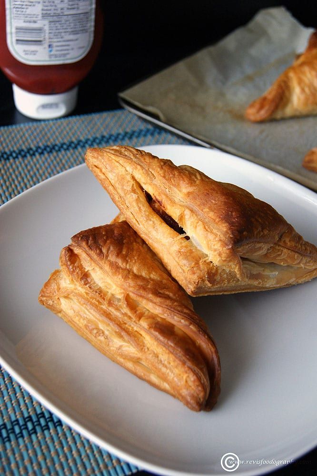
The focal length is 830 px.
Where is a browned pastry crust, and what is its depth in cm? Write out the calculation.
Location: (134, 312)
Edges: (68, 245), (217, 397)
Size in pixels = sqrt((217 - 68)**2 + (397 - 245)**2) = 213 px
Physical size ~ 13.1 cm
Distance from the camera = focal length * physical size / size in pixels = 830 * 13.1 / 213 = 51.0 cm
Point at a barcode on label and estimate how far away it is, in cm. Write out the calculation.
Location: (29, 35)
Edges: (15, 35), (44, 36)
Size in pixels = sqrt((44 - 15)**2 + (36 - 35)**2) = 29 px
Physical size ~ 2.3 cm
Distance from the camera = focal length * physical size / size in pixels = 830 * 2.3 / 29 = 65.8 cm
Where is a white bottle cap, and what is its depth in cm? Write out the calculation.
Location: (44, 103)
Edges: (14, 102), (75, 104)
Size in pixels = sqrt((75 - 14)**2 + (104 - 102)**2) = 61 px
Physical size ~ 5.5 cm
Distance from the camera = focal length * physical size / size in pixels = 830 * 5.5 / 61 = 74.8 cm
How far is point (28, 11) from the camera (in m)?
0.668
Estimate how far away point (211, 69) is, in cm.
87.5
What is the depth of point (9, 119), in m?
0.758
